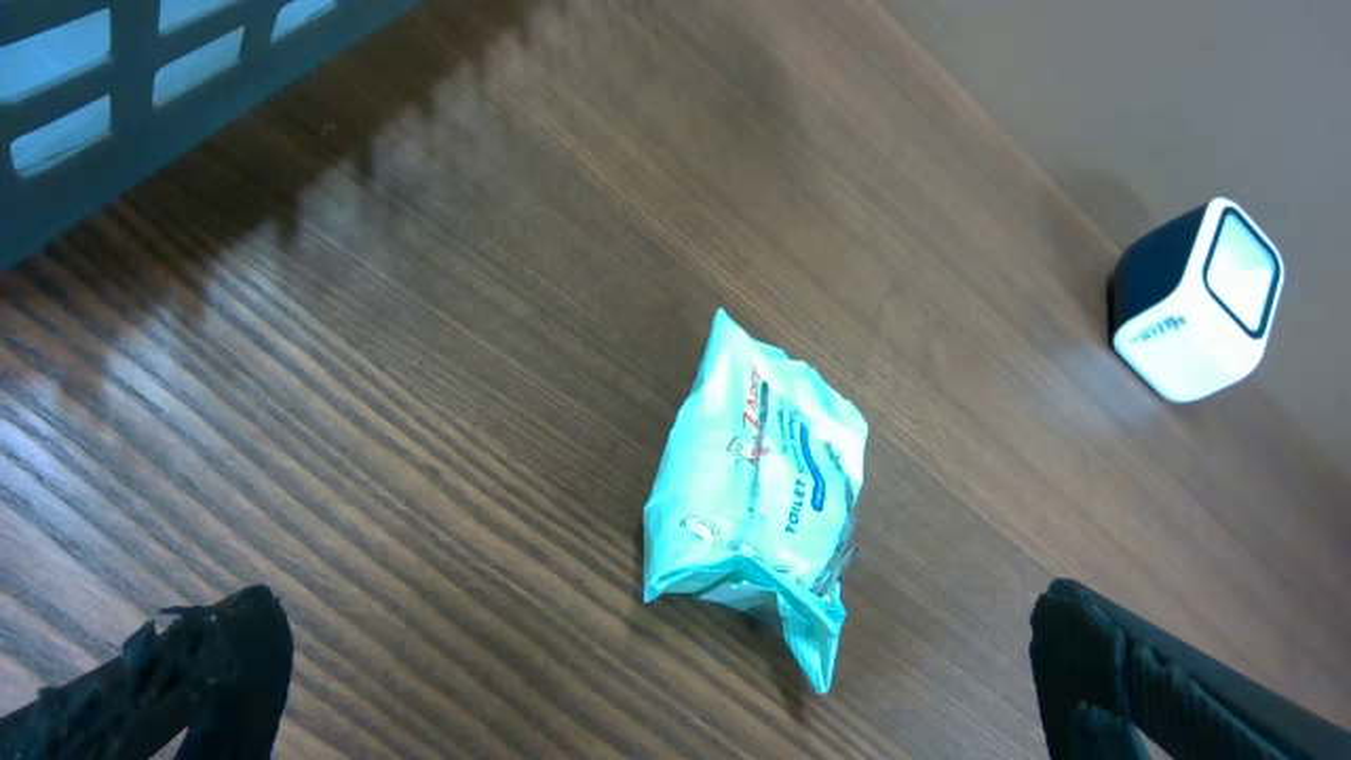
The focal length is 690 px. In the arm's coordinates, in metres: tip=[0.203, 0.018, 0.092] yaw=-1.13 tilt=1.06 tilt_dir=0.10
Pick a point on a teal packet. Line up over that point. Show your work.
Teal packet: at (748, 514)
Where the gripper would land: (451, 684)
Offset right in the image ≈ 0.074 m
Offset up in the image ≈ 0.050 m
Image right, in the arm's axes = (cos(yaw), sin(yaw)) = (cos(-1.13), sin(-1.13)) = (0.427, -0.904)
Image up, in the arm's axes = (-sin(yaw), cos(yaw)) = (0.904, 0.427)
Move = offset right × image right + offset up × image up = 0.074 × (0.427, -0.904) + 0.050 × (0.904, 0.427) = (0.077, -0.046) m
Goal = tip + move = (0.203, 0.018) + (0.077, -0.046) = (0.280, -0.028) m
Length of the move = √(0.077² + (-0.046)²) = 0.090 m
Lined up before the move (within 0.02 m)? 0.090 ≥ 0.02, so no
